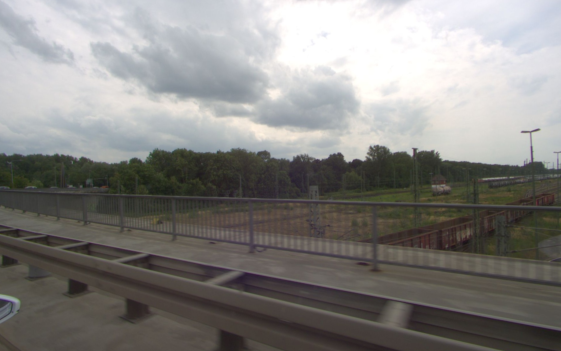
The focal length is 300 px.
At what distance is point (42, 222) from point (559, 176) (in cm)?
6646

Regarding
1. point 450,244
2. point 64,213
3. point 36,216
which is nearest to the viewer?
point 64,213

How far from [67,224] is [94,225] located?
1.16 metres

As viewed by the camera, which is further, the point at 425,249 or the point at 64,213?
the point at 425,249

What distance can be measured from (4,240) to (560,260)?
152ft

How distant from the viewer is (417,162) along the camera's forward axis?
5308cm

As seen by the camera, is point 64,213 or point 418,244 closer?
point 64,213

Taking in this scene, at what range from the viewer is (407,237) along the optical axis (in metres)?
35.8

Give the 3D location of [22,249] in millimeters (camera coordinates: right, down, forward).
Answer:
(-3533, 977, 4154)

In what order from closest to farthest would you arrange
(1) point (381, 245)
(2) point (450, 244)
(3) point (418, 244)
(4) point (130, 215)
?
(4) point (130, 215) < (1) point (381, 245) < (3) point (418, 244) < (2) point (450, 244)

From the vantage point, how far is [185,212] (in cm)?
690

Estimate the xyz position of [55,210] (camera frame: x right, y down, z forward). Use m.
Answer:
(-8.64, 1.31, 11.65)

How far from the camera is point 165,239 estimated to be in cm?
704

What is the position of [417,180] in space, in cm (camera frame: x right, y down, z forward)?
(2443, 90, 5281)

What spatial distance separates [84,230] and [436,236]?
35311 mm

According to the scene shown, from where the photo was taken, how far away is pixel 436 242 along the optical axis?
34144 mm

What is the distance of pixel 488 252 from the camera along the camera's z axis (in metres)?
33.6

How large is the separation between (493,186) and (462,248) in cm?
1147

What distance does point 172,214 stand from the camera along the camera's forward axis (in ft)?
23.4

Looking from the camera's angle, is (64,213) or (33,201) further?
(33,201)

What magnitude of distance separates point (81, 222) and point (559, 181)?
65408 millimetres

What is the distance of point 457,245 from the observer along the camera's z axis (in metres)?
38.0

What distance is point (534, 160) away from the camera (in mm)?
21435
